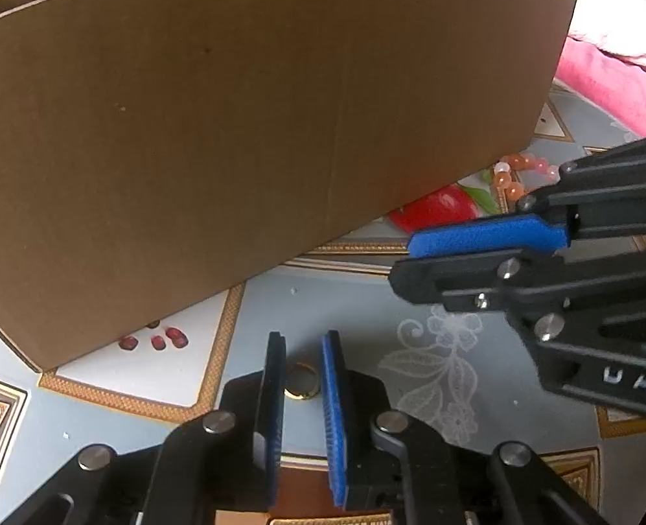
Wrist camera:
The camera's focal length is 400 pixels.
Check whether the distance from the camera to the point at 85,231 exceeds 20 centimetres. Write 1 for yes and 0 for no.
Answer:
0
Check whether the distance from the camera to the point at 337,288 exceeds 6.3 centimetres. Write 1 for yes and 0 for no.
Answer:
1
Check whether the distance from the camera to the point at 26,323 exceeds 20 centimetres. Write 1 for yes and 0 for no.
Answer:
0
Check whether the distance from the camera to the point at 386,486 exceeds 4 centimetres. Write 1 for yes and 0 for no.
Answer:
1
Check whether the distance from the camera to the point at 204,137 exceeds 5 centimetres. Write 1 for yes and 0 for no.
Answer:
1
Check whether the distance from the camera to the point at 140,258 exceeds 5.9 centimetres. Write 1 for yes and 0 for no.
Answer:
1
